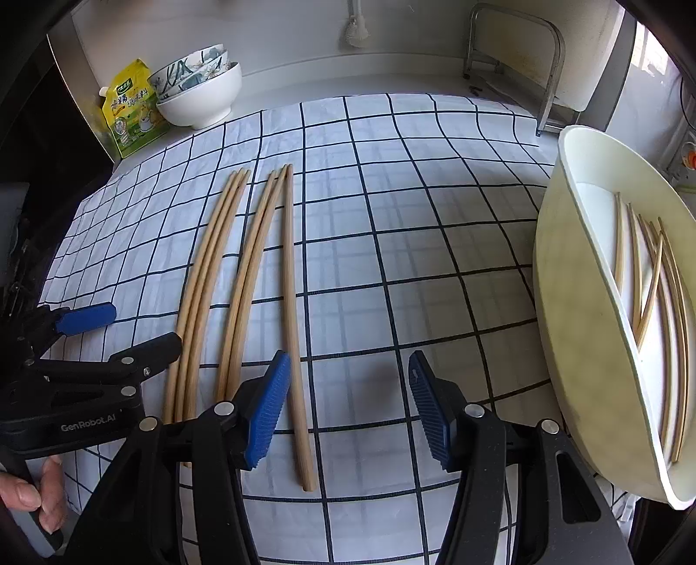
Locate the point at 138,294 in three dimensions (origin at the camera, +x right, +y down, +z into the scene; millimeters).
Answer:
(-174, -2, 170)

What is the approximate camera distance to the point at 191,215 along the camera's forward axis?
202 mm

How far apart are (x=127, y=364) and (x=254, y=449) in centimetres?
7.9

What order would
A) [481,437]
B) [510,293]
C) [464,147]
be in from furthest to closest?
[464,147]
[510,293]
[481,437]

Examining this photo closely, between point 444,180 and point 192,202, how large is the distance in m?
0.225

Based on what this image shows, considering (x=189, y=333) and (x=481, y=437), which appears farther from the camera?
(x=189, y=333)

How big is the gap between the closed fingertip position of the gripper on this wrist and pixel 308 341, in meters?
0.031

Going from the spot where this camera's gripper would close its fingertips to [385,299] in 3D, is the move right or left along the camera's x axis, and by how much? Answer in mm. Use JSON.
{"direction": "right", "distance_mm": 20}

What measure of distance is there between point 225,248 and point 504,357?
0.197 meters

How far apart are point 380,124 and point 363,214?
13.2 cm

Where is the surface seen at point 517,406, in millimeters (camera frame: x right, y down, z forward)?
(92, 60, 116)

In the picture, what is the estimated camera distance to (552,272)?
10.4 centimetres

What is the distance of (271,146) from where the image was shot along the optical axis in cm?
23.4

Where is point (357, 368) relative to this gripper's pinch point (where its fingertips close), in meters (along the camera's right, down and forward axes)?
(0.003, 0.001, 0.007)

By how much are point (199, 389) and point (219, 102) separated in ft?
1.162

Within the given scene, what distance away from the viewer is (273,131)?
240 mm

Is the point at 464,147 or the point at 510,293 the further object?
the point at 464,147

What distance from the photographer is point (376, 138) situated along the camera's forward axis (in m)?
0.226

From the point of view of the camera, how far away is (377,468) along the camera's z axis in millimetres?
112

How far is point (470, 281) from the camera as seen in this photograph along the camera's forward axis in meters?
0.153

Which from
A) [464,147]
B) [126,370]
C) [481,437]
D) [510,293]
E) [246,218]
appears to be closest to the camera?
[481,437]

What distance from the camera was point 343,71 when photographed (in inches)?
12.87

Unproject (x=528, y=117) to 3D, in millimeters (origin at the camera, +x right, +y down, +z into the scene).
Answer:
(206, -207, 203)

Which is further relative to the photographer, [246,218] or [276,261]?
[246,218]

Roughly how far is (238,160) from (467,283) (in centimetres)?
24.0

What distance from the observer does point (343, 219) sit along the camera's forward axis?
18.2cm

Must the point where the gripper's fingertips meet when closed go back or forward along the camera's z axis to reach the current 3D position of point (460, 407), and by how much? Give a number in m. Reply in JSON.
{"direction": "back", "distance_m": 0.052}
